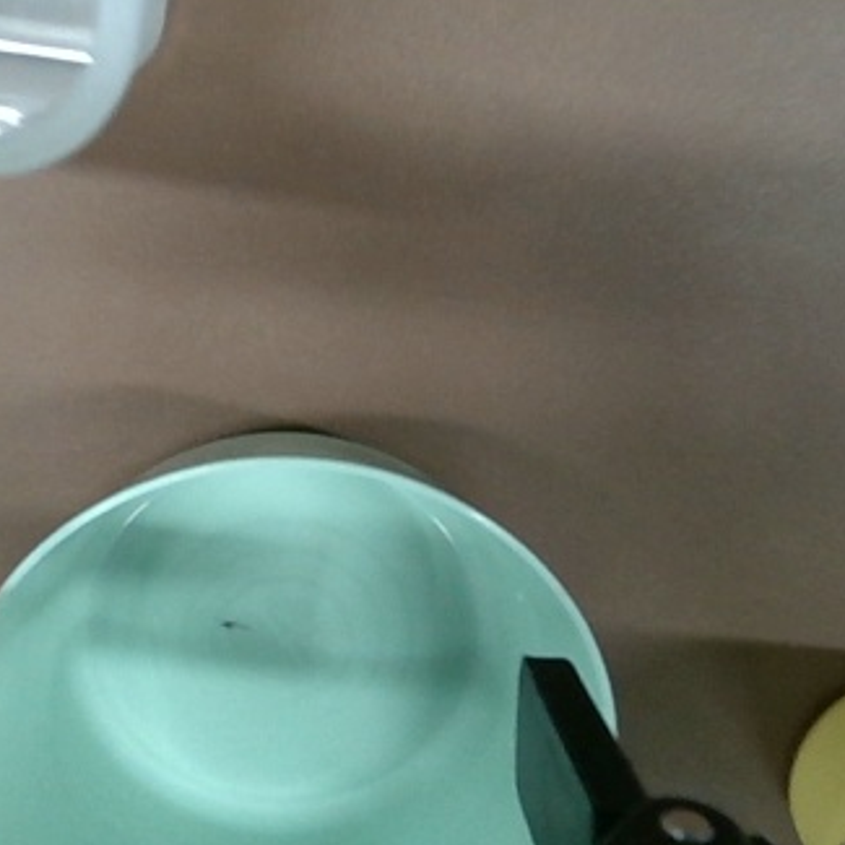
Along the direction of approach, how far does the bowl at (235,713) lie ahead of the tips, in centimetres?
5.8
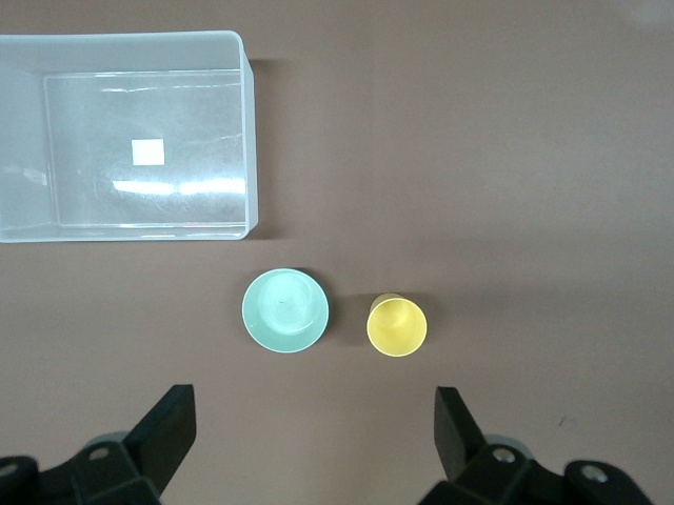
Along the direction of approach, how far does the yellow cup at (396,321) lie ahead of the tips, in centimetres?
42.8
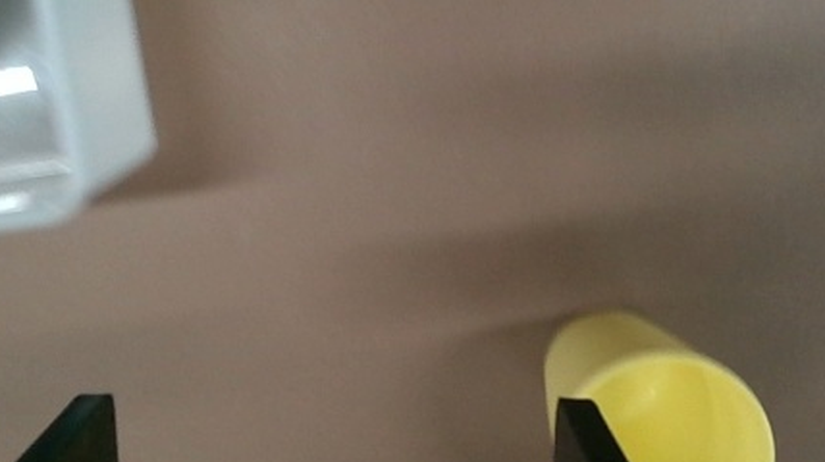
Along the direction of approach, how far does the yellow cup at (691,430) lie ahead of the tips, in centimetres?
15.2
